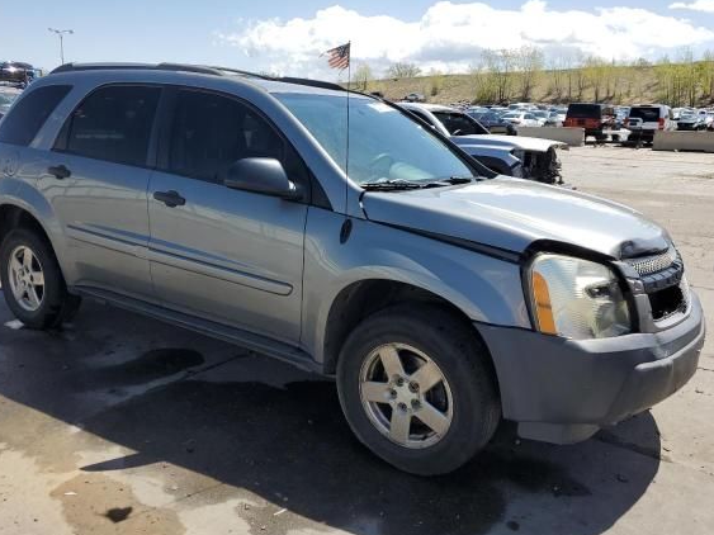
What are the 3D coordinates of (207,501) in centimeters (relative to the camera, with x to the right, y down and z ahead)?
(-67, 104, 301)

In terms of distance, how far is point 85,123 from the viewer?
455cm

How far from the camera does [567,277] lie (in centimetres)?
288

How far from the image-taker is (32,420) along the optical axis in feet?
12.2

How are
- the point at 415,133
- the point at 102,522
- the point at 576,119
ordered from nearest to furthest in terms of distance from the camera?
the point at 102,522 < the point at 415,133 < the point at 576,119

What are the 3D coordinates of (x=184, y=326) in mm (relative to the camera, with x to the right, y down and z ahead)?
(-1038, 355, 4062)

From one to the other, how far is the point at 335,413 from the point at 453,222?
4.77 feet

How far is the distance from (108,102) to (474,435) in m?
3.19

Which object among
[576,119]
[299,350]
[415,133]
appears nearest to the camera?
[299,350]

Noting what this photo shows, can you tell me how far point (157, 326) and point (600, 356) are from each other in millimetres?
3529

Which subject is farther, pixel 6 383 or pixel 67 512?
pixel 6 383

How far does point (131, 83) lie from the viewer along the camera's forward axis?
4.36 m

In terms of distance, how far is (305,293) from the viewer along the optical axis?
137 inches

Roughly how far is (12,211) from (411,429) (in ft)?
11.8

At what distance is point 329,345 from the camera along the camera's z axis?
350 cm

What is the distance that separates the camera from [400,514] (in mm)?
2956

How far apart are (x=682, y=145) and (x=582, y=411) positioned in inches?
1265

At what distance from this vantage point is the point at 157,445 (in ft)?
11.4

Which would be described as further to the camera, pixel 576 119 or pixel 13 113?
pixel 576 119

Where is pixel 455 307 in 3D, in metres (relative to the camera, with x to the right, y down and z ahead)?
(0.45, 0.18, 3.11)

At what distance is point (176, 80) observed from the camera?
4.13m

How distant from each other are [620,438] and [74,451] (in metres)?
2.89
